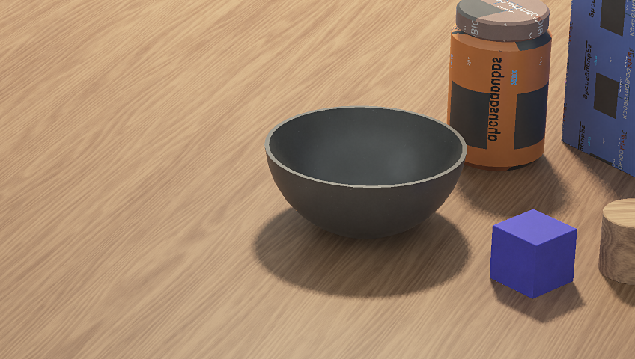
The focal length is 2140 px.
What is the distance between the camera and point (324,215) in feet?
4.6 feet
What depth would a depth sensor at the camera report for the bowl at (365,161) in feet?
4.9 feet
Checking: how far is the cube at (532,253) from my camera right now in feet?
4.4 feet
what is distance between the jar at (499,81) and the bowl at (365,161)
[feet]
0.4 feet
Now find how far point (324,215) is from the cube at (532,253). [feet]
0.5 feet
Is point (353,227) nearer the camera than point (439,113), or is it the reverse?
Point (353,227)
